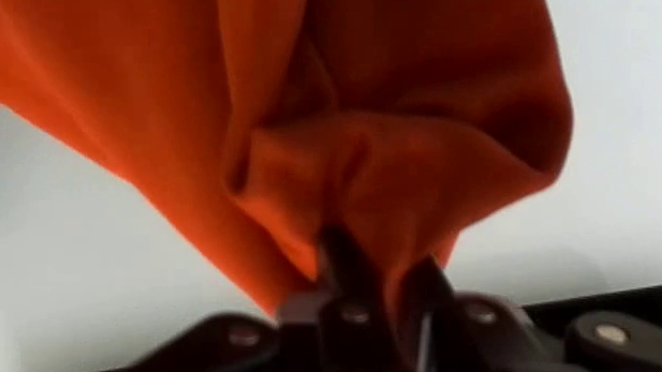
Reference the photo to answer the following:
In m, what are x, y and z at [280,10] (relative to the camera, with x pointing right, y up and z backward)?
(-0.012, 0.039, -0.176)

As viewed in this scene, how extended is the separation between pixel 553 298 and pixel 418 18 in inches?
55.03

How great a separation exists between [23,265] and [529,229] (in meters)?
0.982

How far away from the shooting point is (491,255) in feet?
5.108

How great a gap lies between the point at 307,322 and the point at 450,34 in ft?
0.270

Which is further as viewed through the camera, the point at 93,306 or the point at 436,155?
the point at 93,306

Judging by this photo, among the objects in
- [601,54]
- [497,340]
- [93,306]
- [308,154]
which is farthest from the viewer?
[601,54]

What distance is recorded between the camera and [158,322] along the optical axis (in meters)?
1.399

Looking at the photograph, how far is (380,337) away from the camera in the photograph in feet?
0.401

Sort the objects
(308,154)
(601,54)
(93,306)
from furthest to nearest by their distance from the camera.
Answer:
(601,54) → (93,306) → (308,154)

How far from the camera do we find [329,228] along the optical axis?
6.55 inches

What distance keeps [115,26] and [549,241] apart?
1463mm

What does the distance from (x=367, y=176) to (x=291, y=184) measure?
0.016 m

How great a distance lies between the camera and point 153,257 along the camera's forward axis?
1458mm

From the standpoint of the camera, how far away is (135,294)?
1425 mm

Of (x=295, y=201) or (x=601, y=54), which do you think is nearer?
(x=295, y=201)

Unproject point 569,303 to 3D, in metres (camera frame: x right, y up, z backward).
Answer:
(0.424, -0.214, -1.495)

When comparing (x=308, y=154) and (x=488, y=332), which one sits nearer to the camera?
(x=488, y=332)

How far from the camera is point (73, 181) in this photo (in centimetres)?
154.9

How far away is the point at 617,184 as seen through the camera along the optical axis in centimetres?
162.2

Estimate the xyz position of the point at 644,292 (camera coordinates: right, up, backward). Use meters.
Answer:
(0.555, -0.192, -1.505)

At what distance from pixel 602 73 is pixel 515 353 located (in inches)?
68.84

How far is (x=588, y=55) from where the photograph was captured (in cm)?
179.4
